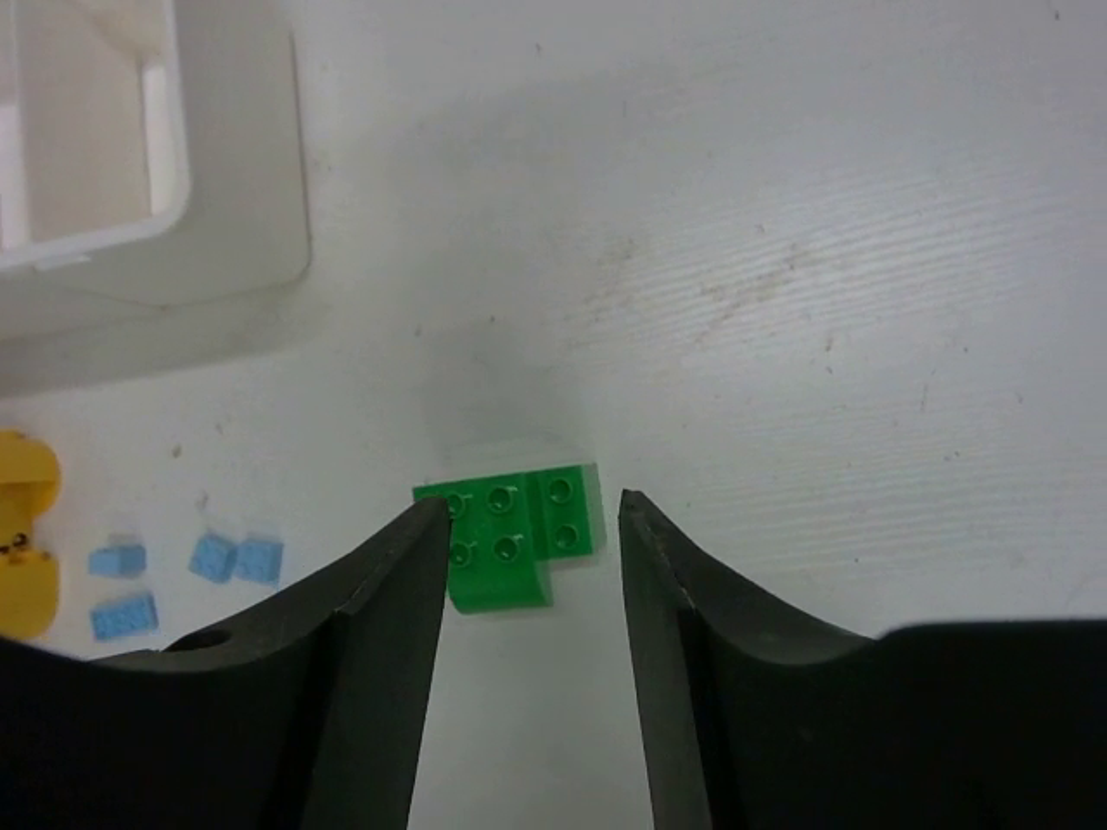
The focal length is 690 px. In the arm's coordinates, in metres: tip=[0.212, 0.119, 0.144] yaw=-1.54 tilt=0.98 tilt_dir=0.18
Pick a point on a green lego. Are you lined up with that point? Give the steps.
Green lego: at (516, 519)
Going straight down, the gripper lands at: (597, 498)
Error right in the picture ~ -0.025 m
Error up in the picture ~ -0.006 m
Picture right, in the arm's axes = (cos(yaw), sin(yaw)) = (cos(-1.54), sin(-1.54)) = (0.031, -1.000)
Picture up, in the arm's axes = (-sin(yaw), cos(yaw)) = (1.000, 0.031)
Move = error right * picture right + error up * picture up = -0.025 * (0.031, -1.000) + (-0.006) * (1.000, 0.031) = (-0.007, 0.025) m
Target = tip + move = (0.212, 0.119) + (-0.007, 0.025) = (0.205, 0.144) m
Length of the move = sqrt((-0.007)**2 + 0.025**2) = 0.026 m
Lined up (within 0.02 m)? 0.026 >= 0.02, so no
